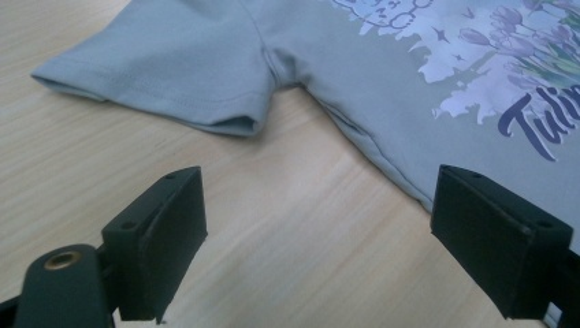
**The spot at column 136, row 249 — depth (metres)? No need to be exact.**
About 0.06 m from the camera.

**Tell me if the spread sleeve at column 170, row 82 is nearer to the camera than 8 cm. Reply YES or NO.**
NO

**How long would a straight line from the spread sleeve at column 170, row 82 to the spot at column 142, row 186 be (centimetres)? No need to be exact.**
7 cm

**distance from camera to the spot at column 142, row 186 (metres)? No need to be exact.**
About 0.15 m from the camera.

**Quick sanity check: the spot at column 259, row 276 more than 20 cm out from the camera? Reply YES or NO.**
NO

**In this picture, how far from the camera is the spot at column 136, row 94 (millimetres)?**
It's about 175 mm away.

